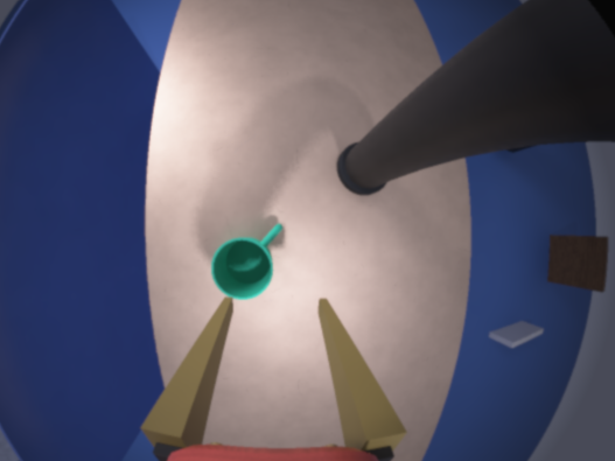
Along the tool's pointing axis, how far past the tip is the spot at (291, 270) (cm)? About 20.3 cm.
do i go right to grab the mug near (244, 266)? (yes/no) No.
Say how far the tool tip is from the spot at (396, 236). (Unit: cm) About 30.5 cm.
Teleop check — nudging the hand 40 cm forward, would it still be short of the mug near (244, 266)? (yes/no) No.
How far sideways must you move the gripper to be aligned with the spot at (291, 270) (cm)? Right by 2.3 cm.
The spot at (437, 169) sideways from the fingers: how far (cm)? Right by 30.8 cm.
